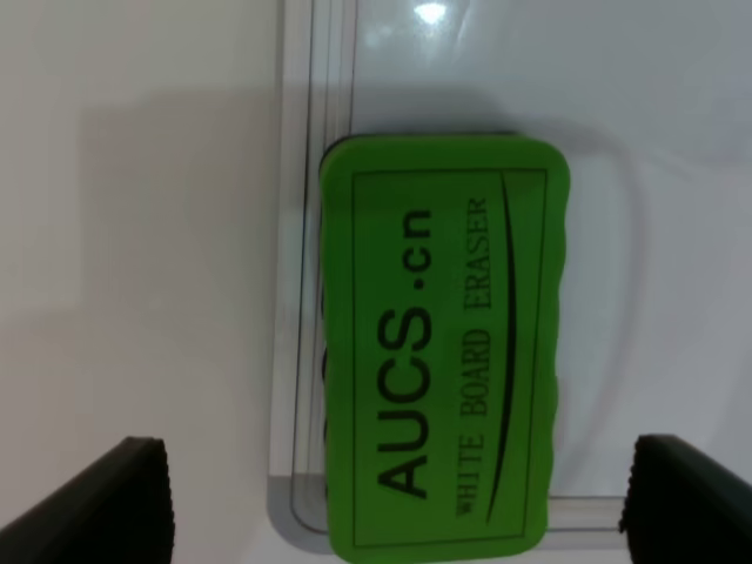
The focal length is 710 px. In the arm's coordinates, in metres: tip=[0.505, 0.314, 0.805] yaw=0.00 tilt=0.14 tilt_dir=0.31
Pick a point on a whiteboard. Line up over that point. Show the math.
Whiteboard: at (657, 118)
Where the gripper would land: (374, 359)
Error right in the picture ≈ 0.074 m
Error up in the picture ≈ 0.047 m
Picture right, in the arm's axes = (cos(yaw), sin(yaw)) = (cos(0.00), sin(0.00)) = (1.000, 0.000)
Picture up, in the arm's axes = (-sin(yaw), cos(yaw)) = (0.000, 1.000)
Move = error right * picture right + error up * picture up = 0.074 * (1.000, 0.000) + 0.047 * (0.000, 1.000) = (0.074, 0.047) m
Goal = tip + move = (0.505, 0.314) + (0.074, 0.047) = (0.579, 0.361) m
Distance to move = sqrt(0.074^2 + 0.047^2) = 0.088 m
Lined up already (within 0.02 m)? 0.088 >= 0.02, so no
